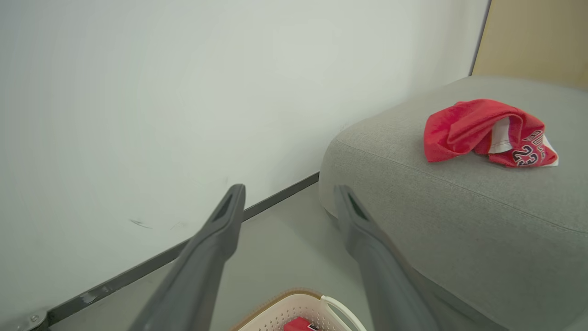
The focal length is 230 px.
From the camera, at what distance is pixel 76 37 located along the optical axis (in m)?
0.42

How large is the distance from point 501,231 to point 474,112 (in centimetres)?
20.2

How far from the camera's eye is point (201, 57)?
0.56m

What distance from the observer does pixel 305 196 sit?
969mm

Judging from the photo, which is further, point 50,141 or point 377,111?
point 377,111

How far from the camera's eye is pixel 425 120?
56.0 cm

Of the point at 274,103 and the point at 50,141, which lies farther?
the point at 274,103

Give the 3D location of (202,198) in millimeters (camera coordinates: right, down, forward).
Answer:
(-297, 73, 722)

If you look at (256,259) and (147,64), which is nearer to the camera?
(147,64)

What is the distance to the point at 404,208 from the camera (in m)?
0.47

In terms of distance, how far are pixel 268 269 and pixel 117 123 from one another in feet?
1.83

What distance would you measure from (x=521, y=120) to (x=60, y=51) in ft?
2.78

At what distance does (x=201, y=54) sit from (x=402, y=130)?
0.54 metres

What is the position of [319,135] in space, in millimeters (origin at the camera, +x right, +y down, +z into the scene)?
(102, -165, 922)

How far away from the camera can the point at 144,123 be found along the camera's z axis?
1.794ft

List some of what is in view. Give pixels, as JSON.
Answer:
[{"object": "tan panel", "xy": [537, 41]}]

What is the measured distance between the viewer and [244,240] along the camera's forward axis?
0.79m

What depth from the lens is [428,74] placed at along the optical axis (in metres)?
1.24
